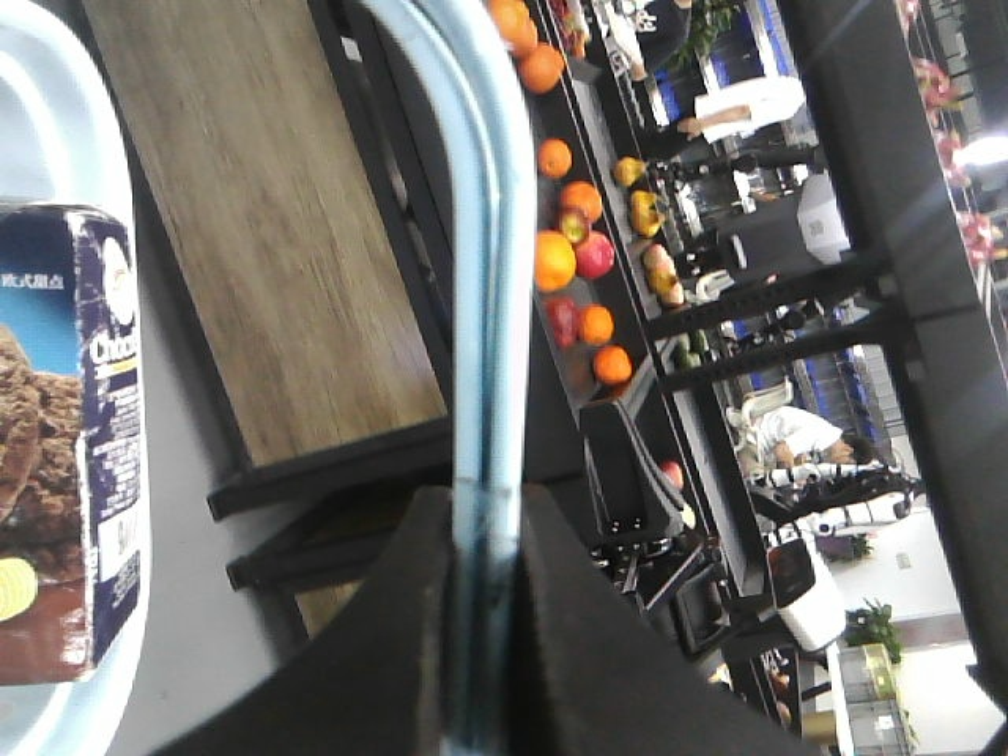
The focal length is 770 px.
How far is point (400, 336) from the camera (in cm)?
123.4
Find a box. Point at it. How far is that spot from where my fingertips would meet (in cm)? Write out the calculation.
Where the fingertips would meet: pixel (486, 537), depth ≈ 12.0 cm
Box: pixel (71, 418), depth ≈ 22.8 cm
Forward = object depth - fingertip depth = 22.8 - 12.0 = 10.8 cm
Right of the fingertips ≈ -12.0 cm
Down from the fingertips ≈ -0.8 cm
Distance = √(forward² + right² + down²) = √(10.8² + (-12.0)² + (-0.8)²) = 16.2 cm
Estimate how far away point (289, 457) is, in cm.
135.8
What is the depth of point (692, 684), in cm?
7.2
